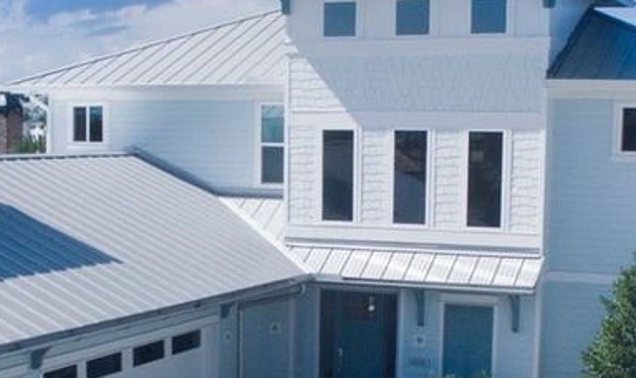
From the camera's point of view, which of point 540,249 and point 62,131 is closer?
point 540,249

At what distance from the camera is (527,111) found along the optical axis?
1618 centimetres

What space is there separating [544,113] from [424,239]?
2672mm

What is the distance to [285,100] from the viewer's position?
17.6 metres

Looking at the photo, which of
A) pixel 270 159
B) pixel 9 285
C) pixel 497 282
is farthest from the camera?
pixel 270 159

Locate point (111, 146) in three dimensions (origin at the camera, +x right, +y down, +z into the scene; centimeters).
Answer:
(-398, -81, 2049)

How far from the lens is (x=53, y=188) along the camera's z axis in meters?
16.1

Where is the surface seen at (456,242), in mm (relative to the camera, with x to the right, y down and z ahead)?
(2126, 825, 16752)

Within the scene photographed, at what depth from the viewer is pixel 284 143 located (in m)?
18.5

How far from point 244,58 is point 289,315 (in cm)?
521

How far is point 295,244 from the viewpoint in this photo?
1756 cm

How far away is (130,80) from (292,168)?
4.51m

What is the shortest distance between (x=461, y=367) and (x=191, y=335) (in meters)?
4.34

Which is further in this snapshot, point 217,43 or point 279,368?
point 217,43

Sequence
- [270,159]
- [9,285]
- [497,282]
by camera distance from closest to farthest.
[9,285]
[497,282]
[270,159]

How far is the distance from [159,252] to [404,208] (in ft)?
13.5

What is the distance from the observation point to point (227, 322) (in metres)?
16.5

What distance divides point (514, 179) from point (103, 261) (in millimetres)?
6361

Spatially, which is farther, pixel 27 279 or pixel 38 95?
pixel 38 95

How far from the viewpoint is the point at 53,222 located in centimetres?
1460

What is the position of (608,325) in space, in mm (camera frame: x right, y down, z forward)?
(4139, 1943, 15682)

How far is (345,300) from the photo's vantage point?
17904mm

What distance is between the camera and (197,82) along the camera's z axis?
19525mm
